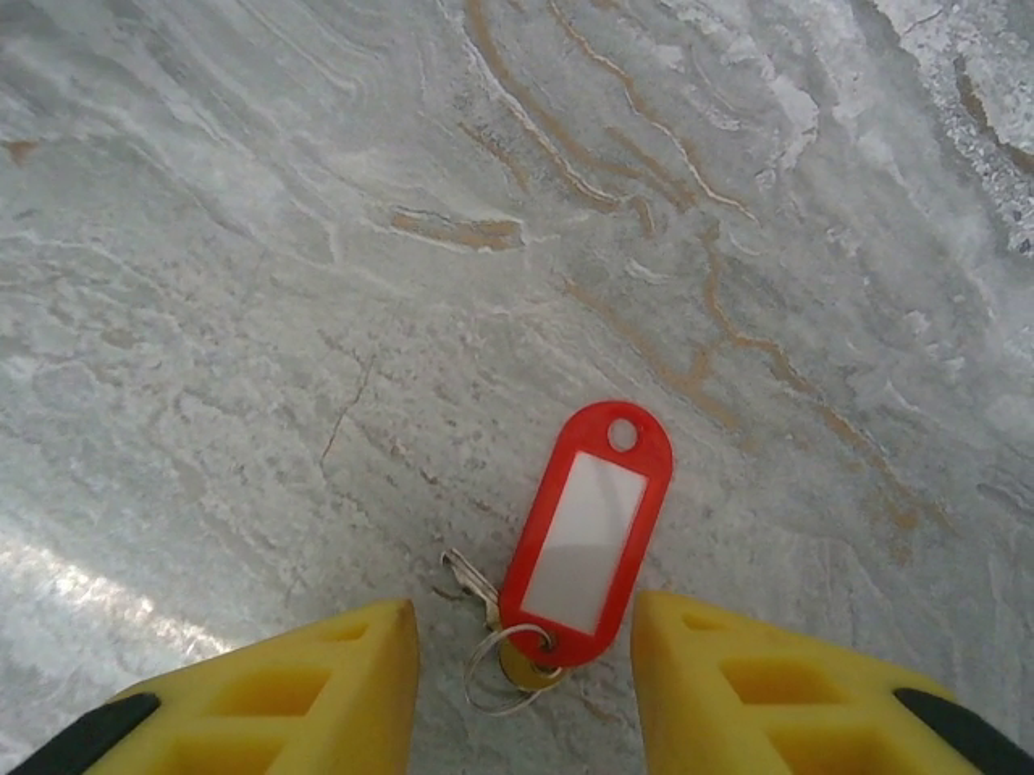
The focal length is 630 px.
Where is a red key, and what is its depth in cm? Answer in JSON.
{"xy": [572, 572], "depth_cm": 11.4}
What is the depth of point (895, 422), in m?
0.125
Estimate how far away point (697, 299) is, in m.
0.122
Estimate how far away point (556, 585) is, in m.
0.114
